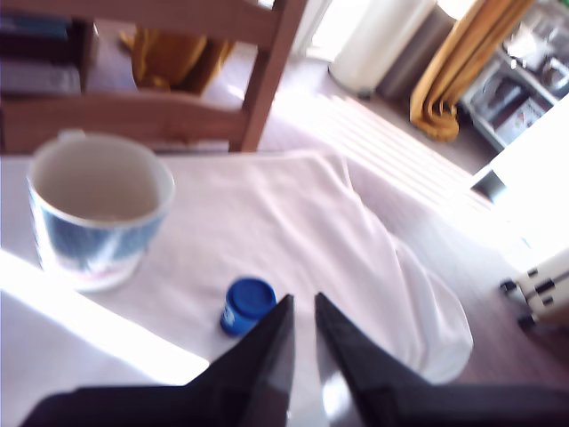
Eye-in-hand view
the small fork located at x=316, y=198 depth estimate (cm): not in view
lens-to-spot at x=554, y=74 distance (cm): 264.1
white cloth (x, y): x=293, y=230
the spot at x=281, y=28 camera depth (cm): 43.5
